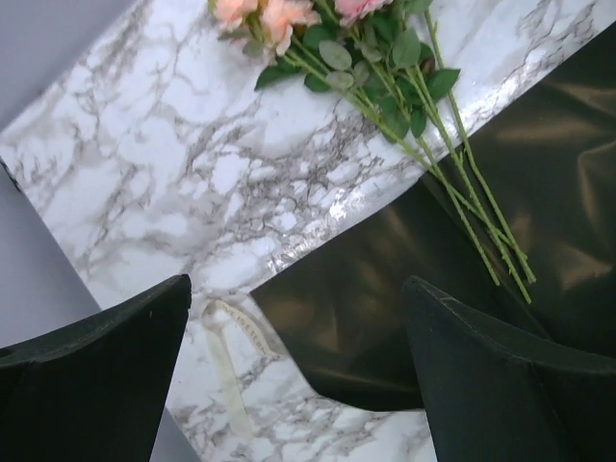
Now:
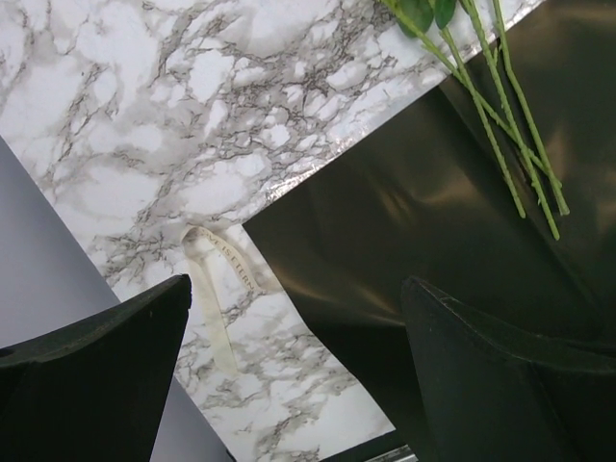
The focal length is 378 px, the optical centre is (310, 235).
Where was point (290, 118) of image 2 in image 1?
[296, 207]
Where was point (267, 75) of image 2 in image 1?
[277, 172]
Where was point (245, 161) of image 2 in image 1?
[259, 243]
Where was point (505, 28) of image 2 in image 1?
[467, 135]
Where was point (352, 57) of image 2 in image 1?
[347, 158]
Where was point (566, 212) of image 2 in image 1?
[533, 279]
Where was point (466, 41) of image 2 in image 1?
[437, 145]
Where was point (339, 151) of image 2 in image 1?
[338, 233]
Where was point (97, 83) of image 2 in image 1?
[133, 180]
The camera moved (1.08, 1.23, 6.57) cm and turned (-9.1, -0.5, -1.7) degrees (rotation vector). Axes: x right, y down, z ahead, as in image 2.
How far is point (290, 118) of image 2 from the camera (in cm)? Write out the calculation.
Same point in image 1: (296, 207)
Lens distortion: small
With the camera's turn undone = (296, 207) rotated by (9.1, 0.5, 1.7) degrees = (301, 145)
Disparity in y = 145 - 118 = 27 px
Pixels from centre = 145 - 235 = -90 px
Depth = (focal length * move down - pixels from centre * move ahead) / disparity = (378 * 1.23 - (-90) * 6.57) / 27 = (464.94 - (-591.3)) / 27 = 1056.24 / 27 = 39.1 cm
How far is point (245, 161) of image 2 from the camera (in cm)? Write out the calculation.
Same point in image 1: (259, 243)
Lens distortion: small
With the camera's turn undone = (259, 243) rotated by (9.1, 0.5, 1.7) degrees = (263, 181)
Disparity in y = 181 - 161 = 20 px
Pixels from centre = 181 - 235 = -54 px
Depth = (focal length * move down - pixels from centre * move ahead) / disparity = (378 * 1.23 - (-54) * 6.57) / 20 = (464.94 - (-354.78)) / 20 = 819.72 / 20 = 41.0 cm
